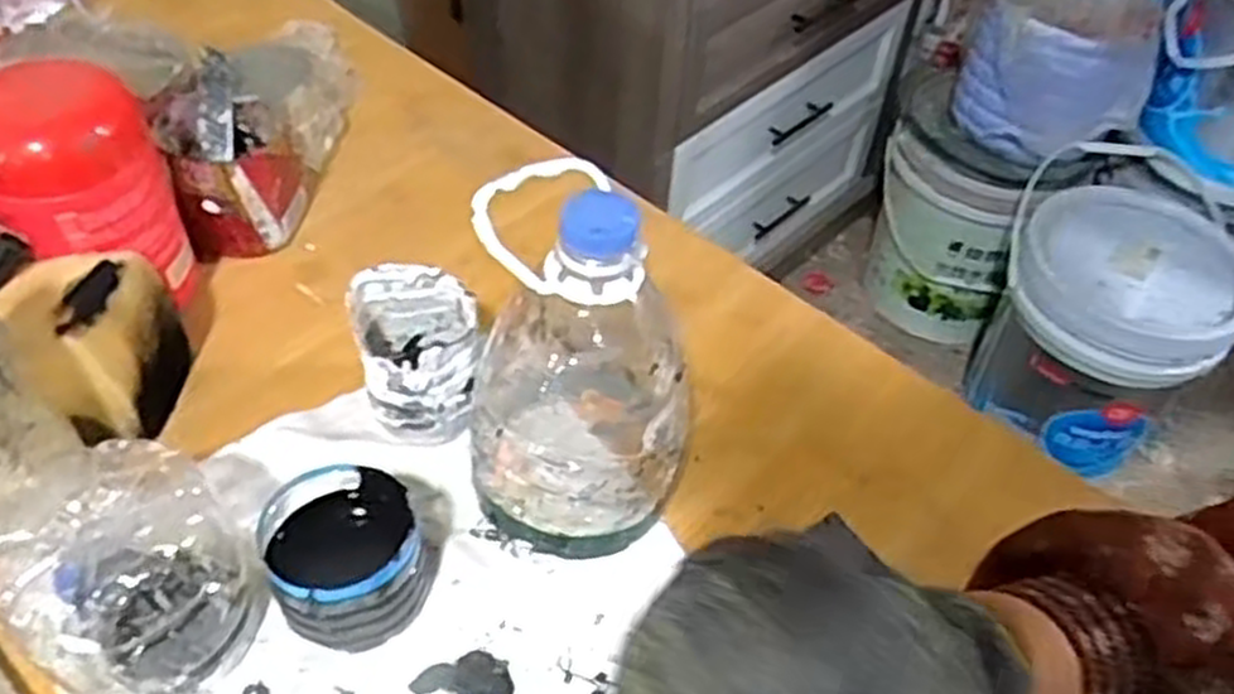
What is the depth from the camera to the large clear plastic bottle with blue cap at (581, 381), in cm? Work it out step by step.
Edges: (581, 158), (581, 559)
Actual size across the line of sight ≈ 17.7 cm
Apparent size = 559 - 158 = 401 px
Focal length ≈ 980 px
Distance = focal length · actual size / apparent size = 980 · 17.7 / 401 = 43.3 cm
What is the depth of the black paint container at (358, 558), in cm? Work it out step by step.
Edges: (346, 463), (346, 651)
Actual size across the line of sight ≈ 8.2 cm
Apparent size = 651 - 463 = 188 px
Distance = focal length · actual size / apparent size = 980 · 8.2 / 188 = 42.7 cm
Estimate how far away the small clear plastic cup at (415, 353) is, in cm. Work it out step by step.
Edges: (415, 263), (415, 443)
Actual size across the line of sight ≈ 9.0 cm
Apparent size = 443 - 263 = 180 px
Distance = focal length · actual size / apparent size = 980 · 9.0 / 180 = 49.0 cm
